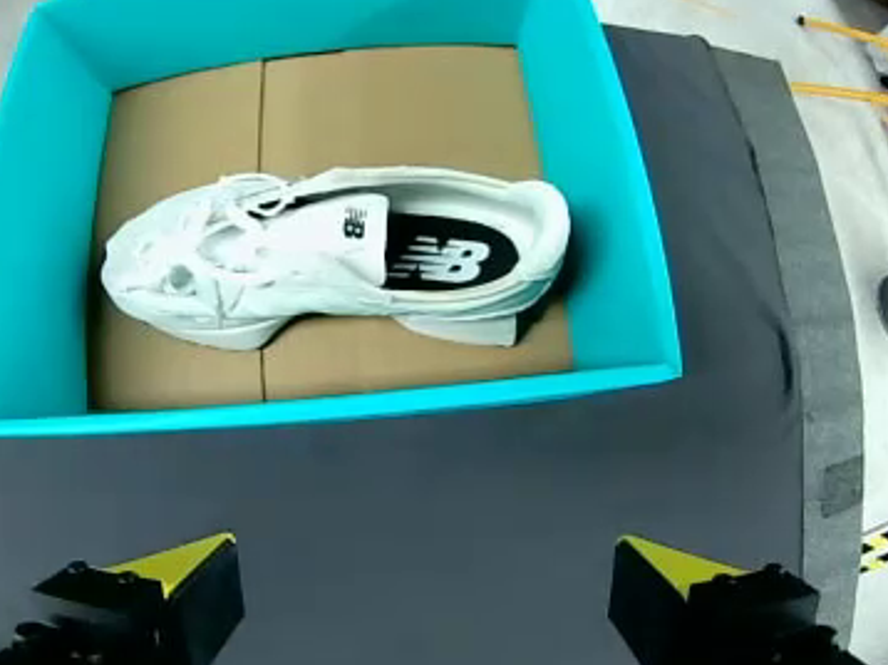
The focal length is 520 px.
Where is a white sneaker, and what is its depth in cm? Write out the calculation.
Location: (447, 251)
Endpoints: (334, 171), (337, 314)
Span in the image = √((337 − 334)² + (314 − 171)²) = 143 px
True span ≈ 7.6 cm
Depth = focal length × true span / span in the image = 520 × 7.6 / 143 = 27.6 cm
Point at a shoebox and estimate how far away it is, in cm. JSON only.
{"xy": [403, 40], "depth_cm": 36.6}
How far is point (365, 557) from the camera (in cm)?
33.5
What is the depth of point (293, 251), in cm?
25.6
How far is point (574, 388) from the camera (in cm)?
21.3
